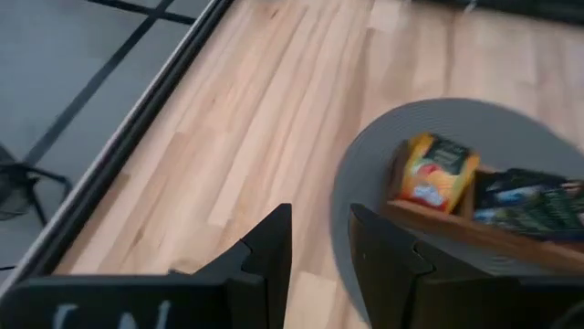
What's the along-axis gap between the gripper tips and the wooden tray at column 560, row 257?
approx. 14.6cm
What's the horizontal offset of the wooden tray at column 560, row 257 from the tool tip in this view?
right 25.3cm
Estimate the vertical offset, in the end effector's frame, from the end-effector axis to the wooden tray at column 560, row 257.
down 12.7cm
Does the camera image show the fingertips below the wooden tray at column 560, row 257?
no
